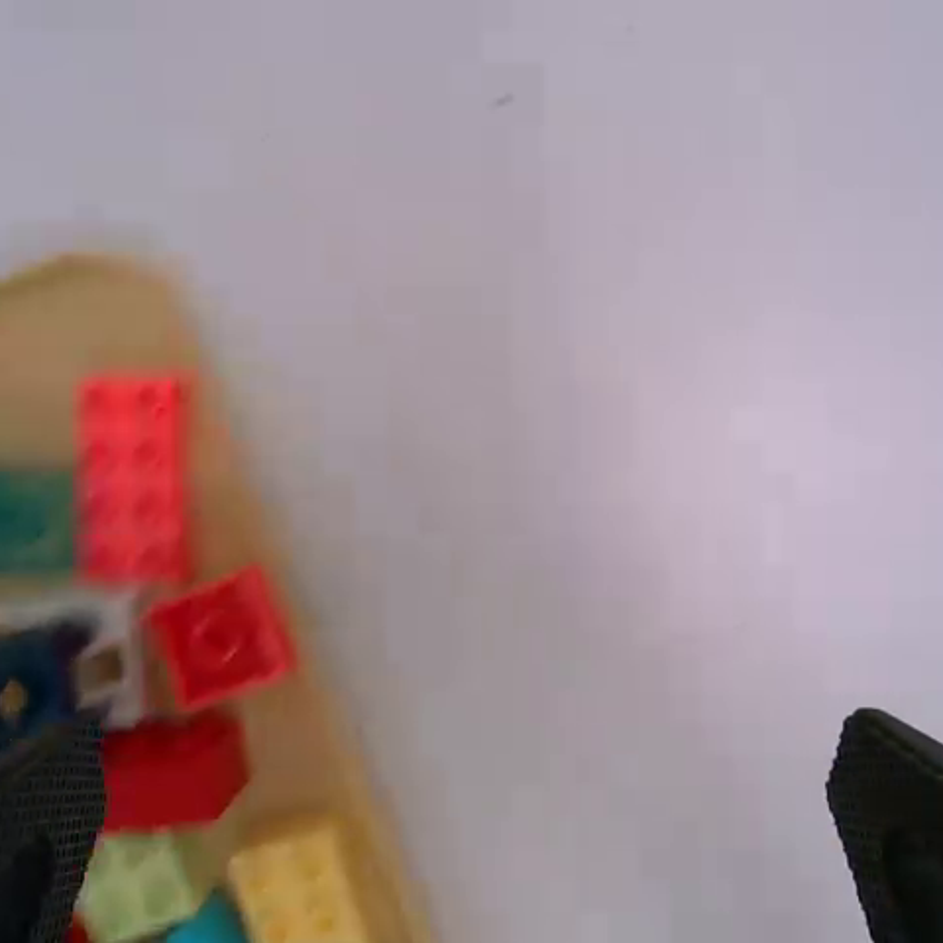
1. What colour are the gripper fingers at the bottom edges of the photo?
The gripper fingers are black.
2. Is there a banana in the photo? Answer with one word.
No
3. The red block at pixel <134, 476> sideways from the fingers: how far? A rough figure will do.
left by 10 centimetres
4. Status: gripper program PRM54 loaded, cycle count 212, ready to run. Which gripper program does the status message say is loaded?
PRM54
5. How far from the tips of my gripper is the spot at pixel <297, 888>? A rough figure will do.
roughly 16 centimetres
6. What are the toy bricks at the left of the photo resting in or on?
The toy bricks are in a tan, wooden-looking container.
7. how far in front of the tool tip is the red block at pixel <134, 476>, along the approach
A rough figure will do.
roughly 14 centimetres
